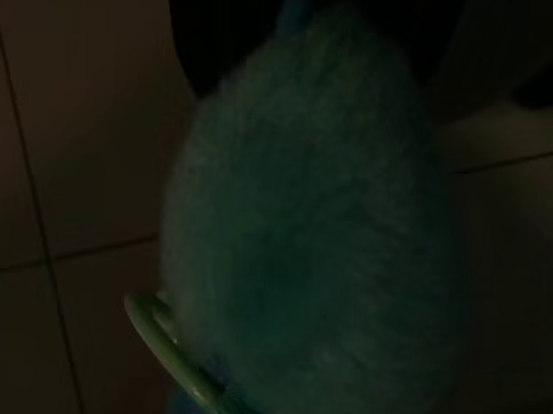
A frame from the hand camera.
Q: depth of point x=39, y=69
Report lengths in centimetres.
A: The depth is 58.9 centimetres.
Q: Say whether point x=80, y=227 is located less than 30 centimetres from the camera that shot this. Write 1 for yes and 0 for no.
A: 0
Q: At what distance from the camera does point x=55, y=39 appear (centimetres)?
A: Close to 58.9 centimetres.
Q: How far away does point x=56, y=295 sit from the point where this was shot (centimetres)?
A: Depth: 58.6 centimetres.
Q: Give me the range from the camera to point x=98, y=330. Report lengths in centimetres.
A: Point x=98, y=330 sits about 58.5 centimetres away.
